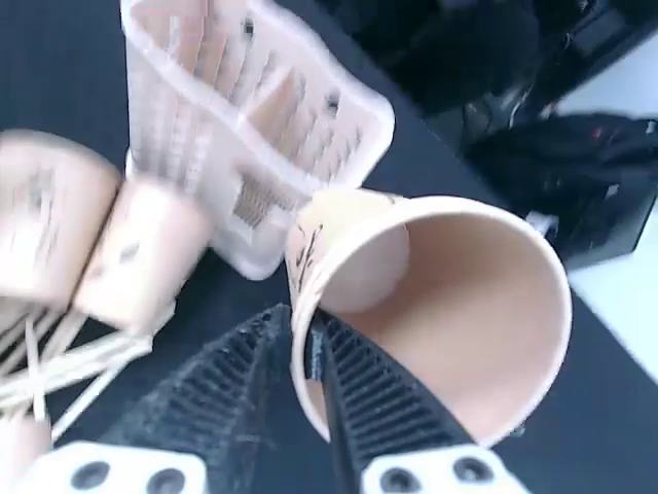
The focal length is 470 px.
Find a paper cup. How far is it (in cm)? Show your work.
Pixel: (156, 234)
Edges: (117, 326), (175, 190)
Apparent size = √((175 − 117)² + (326 − 190)²) = 148 px
Actual size ≈ 8.8 cm
Distance from the camera = focal length × actual size / apparent size = 470 × 8.8 / 148 = 27.9 cm
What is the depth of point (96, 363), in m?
0.314
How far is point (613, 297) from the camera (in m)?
1.182
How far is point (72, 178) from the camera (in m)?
0.277
